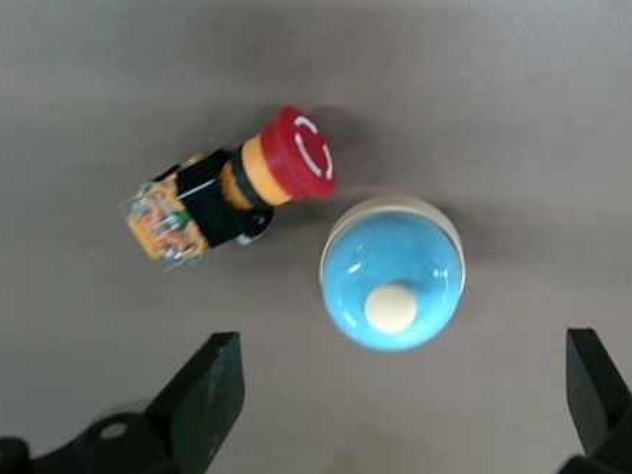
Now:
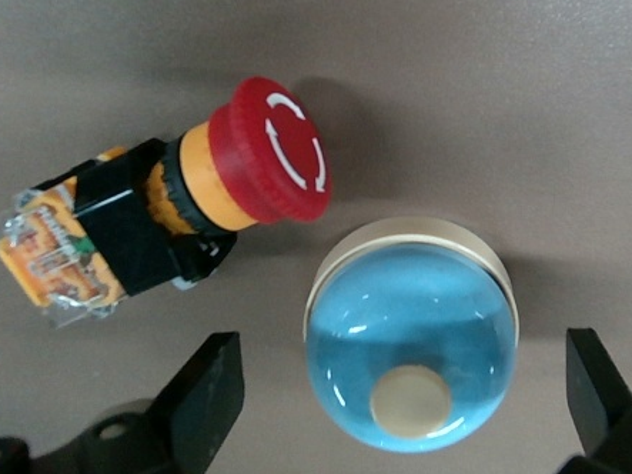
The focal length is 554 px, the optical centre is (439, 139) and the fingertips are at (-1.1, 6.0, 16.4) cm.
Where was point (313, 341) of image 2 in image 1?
[326, 276]
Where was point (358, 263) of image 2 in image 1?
[357, 225]
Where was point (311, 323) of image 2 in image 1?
[325, 265]
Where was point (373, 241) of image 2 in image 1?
[365, 211]
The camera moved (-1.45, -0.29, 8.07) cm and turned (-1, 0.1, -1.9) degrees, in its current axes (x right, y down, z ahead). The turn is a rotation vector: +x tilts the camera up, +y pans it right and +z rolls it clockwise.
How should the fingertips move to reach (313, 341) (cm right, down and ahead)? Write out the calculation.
Match in image 1: (326, 276)
Lens distortion: small
With the camera's turn undone = (326, 276) rotated by (1, -0.1, 1.9) degrees = (321, 262)
Disparity in y = 262 - 341 = -79 px
Pixels from centre = 262 - 139 = 123 px
Depth = (focal length × move down - pixels from centre × move ahead) / disparity = (554 × (-0.29) - 123 × 8.07) / (-79) = (-160.66 - 992.61) / (-79) = -1153.27 / (-79) = 14.6 cm
Right of the camera = (x - centre x) × depth / focal length = (313 - 439) × 14.6 / 554 = -3.3 cm
Down from the camera = (y - centre y) × depth / focal length = (341 - 139) × 14.6 / 554 = 5.3 cm
From the fingertips = (right, down, depth) - fingertips = (-3.3, 5.3, 14.6) - (-1.1, 6.0, 16.4) = (-2.2, -0.7, -1.8) cm
If I closed now, would that point be between the fingertips? maybe
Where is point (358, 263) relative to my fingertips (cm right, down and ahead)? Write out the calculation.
Match in image 1: (357, 225)
Lens distortion: small
With the camera's turn undone = (357, 225) rotated by (1, -0.1, 1.9) degrees = (354, 212)
Disparity in y = 212 - 263 = -51 px
Pixels from centre = 212 - 139 = 73 px
Depth = (focal length × move down - pixels from centre × move ahead) / disparity = (554 × (-0.29) - 73 × 8.07) / (-51) = (-160.66 - 589.11) / (-51) = -749.77 / (-51) = 14.7 cm
Right of the camera = (x - centre x) × depth / focal length = (358 - 439) × 14.7 / 554 = -2.1 cm
Down from the camera = (y - centre y) × depth / focal length = (263 - 139) × 14.7 / 554 = 3.3 cm
From the fingertips = (right, down, depth) - fingertips = (-2.1, 3.3, 14.7) - (-1.1, 6.0, 16.4) = (-1.0, -2.7, -1.7) cm
If I closed now, would that point be between the fingertips? no
